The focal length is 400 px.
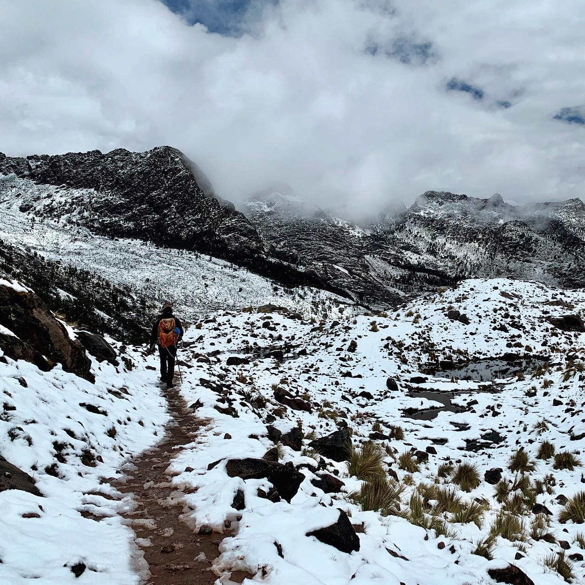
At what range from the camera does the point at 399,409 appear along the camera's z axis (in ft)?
52.5

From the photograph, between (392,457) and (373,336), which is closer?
(392,457)

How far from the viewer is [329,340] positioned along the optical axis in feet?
83.9

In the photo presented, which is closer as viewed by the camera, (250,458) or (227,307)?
(250,458)

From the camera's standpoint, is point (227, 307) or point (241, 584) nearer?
point (241, 584)

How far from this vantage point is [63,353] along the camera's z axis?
367 inches

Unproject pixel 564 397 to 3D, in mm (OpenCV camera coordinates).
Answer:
(8618, 3333, 12687)

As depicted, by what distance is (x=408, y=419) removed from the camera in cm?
1442

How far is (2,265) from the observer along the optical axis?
37245mm

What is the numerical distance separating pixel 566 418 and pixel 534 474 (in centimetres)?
342

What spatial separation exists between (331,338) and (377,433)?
13.7 m

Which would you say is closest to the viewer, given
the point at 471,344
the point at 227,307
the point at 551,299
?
the point at 471,344

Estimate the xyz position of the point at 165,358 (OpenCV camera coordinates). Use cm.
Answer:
(-458, 237, 1485)

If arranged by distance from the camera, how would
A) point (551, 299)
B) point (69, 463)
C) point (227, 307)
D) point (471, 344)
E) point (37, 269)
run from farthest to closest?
point (227, 307), point (37, 269), point (551, 299), point (471, 344), point (69, 463)

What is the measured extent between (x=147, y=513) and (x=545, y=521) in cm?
595

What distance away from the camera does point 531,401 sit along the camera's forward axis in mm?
14113

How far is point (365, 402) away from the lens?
17326mm

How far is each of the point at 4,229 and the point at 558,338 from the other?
81122 mm

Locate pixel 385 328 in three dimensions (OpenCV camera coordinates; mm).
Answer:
(5932, 2279, 25626)

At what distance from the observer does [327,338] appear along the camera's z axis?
26.1 m

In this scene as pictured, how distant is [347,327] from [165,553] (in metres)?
22.8

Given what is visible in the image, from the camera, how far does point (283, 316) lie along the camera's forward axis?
35332 mm

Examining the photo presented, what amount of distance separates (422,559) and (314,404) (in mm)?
10525
